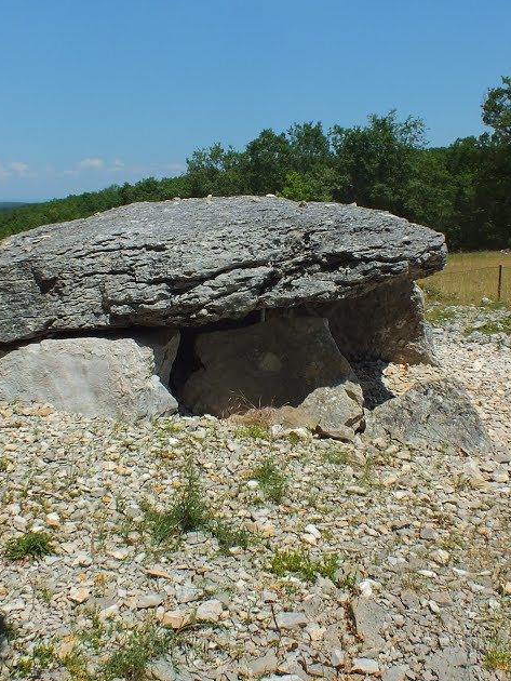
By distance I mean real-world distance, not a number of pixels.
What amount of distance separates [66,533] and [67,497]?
0.59m

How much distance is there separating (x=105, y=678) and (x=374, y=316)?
8.45 meters

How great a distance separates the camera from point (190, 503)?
6.91m

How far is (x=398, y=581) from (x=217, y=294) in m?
4.26

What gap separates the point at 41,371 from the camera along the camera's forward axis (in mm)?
9279

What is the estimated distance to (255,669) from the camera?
513 cm

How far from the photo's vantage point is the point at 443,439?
30.2 ft

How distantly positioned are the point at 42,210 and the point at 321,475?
64.1 meters

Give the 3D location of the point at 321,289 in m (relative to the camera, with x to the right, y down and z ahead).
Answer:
(0.91, -0.72, 9.55)

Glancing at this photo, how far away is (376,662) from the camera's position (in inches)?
209

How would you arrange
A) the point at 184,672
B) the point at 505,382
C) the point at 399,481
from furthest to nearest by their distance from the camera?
the point at 505,382
the point at 399,481
the point at 184,672

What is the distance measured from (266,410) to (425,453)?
2165 millimetres

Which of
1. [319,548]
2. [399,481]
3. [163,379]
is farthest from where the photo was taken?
[163,379]

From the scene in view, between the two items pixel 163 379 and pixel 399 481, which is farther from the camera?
pixel 163 379

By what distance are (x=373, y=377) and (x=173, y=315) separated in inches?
161

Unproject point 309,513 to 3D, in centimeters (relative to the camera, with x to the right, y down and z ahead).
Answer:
(55, 175, 721)

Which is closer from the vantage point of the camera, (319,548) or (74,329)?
(319,548)

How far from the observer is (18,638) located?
5245mm

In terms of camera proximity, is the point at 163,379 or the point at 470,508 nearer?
the point at 470,508

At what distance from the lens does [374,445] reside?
919cm

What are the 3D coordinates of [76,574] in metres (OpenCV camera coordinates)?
(-1.51, 1.96, 5.99)

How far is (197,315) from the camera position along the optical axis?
9.19 meters

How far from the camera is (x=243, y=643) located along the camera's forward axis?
537 centimetres
